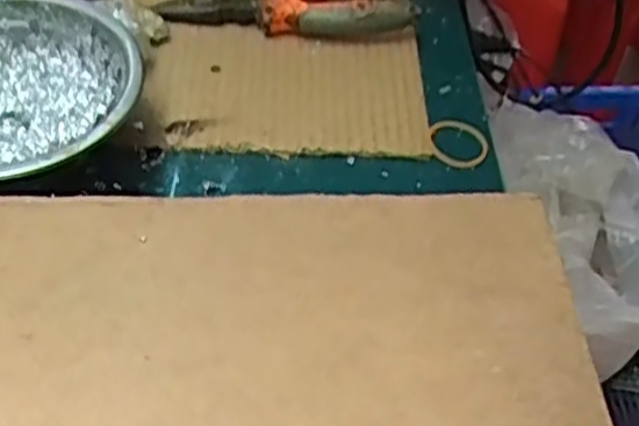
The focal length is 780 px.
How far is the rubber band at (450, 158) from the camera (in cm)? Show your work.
Edge pixels: (431, 144), (489, 144)
Physical span ≈ 2.9 cm
Span in the image = 489 − 431 = 58 px
Depth = focal length × physical span ÷ span in the image = 780 × 2.9 ÷ 58 = 39.0 cm
